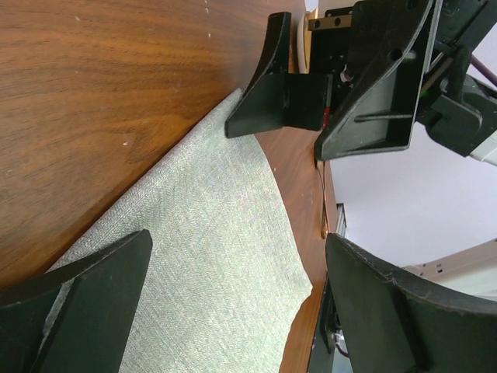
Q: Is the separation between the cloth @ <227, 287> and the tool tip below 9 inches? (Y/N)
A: Y
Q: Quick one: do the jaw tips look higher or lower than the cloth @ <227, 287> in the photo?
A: higher
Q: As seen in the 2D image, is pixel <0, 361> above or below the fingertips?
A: below
